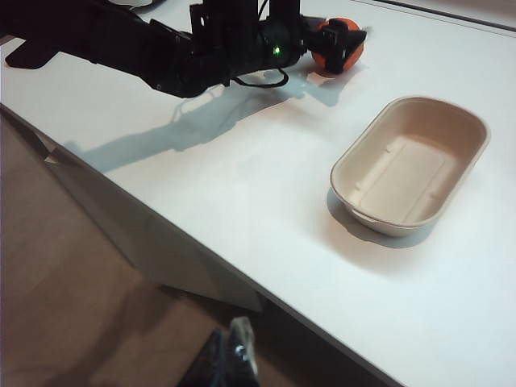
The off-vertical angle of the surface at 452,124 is 20°.
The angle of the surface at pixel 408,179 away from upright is 89°.
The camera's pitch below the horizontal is 52°.
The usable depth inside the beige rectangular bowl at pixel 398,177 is 5 centimeters.
